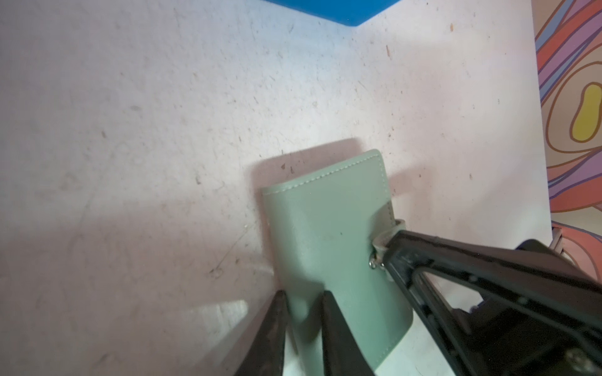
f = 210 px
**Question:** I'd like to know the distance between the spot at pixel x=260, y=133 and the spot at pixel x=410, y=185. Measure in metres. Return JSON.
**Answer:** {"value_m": 0.117}

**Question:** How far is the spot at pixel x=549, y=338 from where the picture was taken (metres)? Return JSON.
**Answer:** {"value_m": 0.081}

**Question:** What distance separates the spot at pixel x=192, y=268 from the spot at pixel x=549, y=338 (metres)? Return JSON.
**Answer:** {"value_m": 0.140}

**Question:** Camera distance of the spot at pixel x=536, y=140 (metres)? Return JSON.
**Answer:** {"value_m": 0.354}

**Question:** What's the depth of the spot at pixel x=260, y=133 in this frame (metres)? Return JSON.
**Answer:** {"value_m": 0.094}

